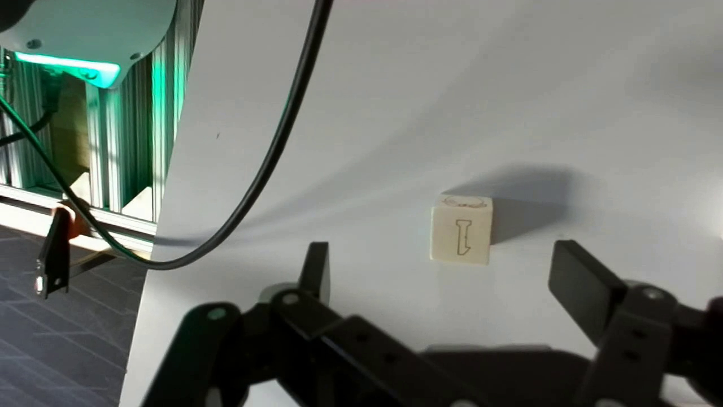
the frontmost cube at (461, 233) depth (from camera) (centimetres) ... 21.4
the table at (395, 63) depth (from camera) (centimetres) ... 23.0
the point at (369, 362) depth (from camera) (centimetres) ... 8.4
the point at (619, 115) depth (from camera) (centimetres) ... 21.0
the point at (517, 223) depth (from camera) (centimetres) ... 23.7
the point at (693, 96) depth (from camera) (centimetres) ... 20.0
